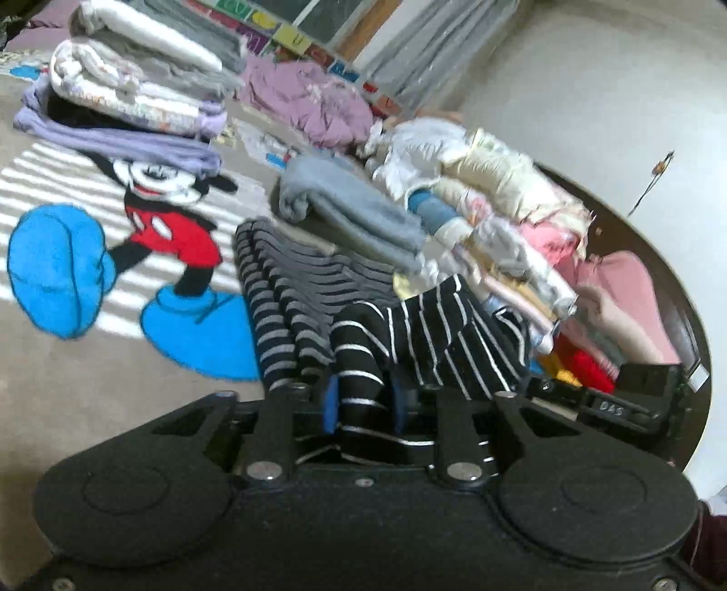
**Question:** What's the length of the vector from pixel (89, 167) to the folded grey garment at (346, 214) in centimeters? Answer in JSON.
**Answer:** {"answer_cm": 29.9}

**Question:** What's the length of the vector from pixel (296, 132) to pixel (295, 35) in centimeters? Answer in JSON.
**Answer:** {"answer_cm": 59.8}

**Question:** What's the length of the vector from pixel (257, 375) to pixel (385, 149) in centimeters? Answer in JSON.
**Answer:** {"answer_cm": 126.1}

**Question:** What's the length of the vector from pixel (534, 300) to pixel (100, 325) in centimeters? Answer in JSON.
**Answer:** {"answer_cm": 55.8}

**Question:** which is deeper pixel (100, 325) or the folded grey garment at (346, 214)
Answer in JSON.
**Answer:** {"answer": "folded grey garment at (346, 214)"}

**Question:** Less than 91cm from the camera: is that where pixel (296, 132) is? Answer in JSON.
**Answer:** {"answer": false}

**Question:** Let me know the depth of pixel (534, 300). (in centimeters) Answer in JSON.
**Answer:** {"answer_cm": 51.0}

**Question:** Work out which of pixel (89, 167) and pixel (385, 149) is closer to the camera. Answer in JSON.
**Answer:** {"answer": "pixel (89, 167)"}

